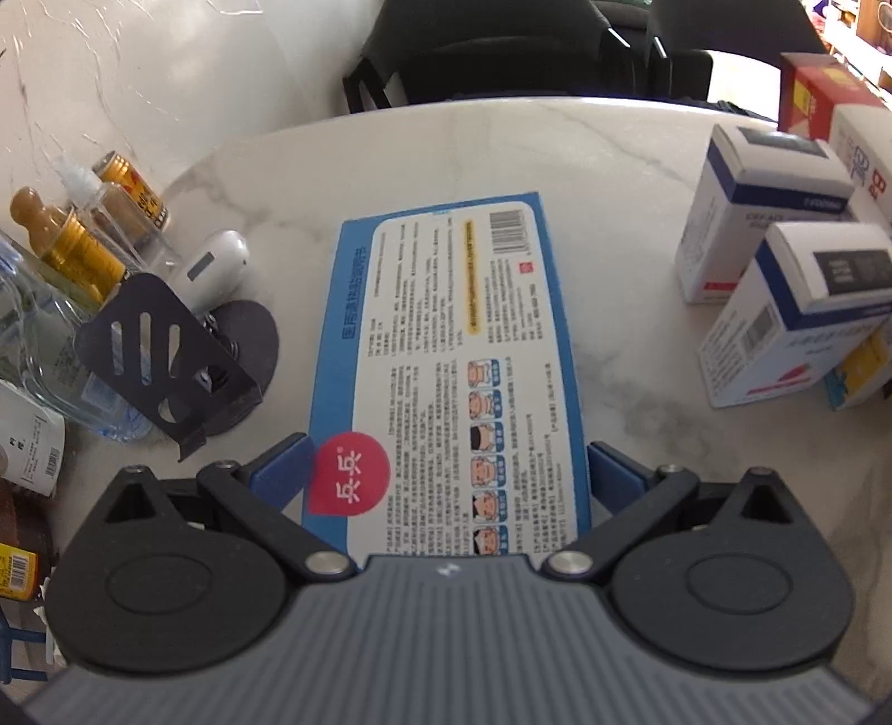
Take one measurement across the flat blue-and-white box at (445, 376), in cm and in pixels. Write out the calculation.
Actual span ≈ 9.8 cm
Edge pixels: (315, 377), (575, 376)
Span in the image = √((575 - 315)² + (377 - 376)²) = 260 px
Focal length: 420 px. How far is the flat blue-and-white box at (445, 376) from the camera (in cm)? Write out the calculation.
Distance = focal length × actual span / span in the image = 420 × 9.8 / 260 = 15.8 cm
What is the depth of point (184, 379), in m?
0.160
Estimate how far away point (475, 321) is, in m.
0.157
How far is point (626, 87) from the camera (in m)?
0.560
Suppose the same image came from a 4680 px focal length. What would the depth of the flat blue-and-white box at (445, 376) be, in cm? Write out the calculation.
Distance = focal length × actual span / span in the image = 4680 × 9.8 / 260 = 176.4 cm
